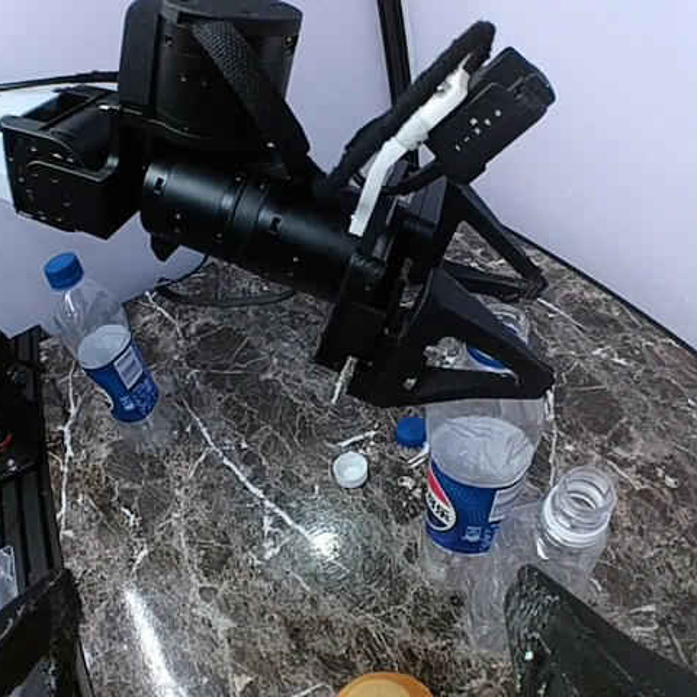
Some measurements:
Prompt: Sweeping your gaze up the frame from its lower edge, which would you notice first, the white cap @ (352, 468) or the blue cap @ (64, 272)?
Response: the white cap

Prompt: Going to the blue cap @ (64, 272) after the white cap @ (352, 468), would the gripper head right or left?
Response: left

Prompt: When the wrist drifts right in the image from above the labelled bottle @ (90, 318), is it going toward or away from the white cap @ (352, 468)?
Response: toward

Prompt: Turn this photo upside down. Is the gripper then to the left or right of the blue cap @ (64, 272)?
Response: left

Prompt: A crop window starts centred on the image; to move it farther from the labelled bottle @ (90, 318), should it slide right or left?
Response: right

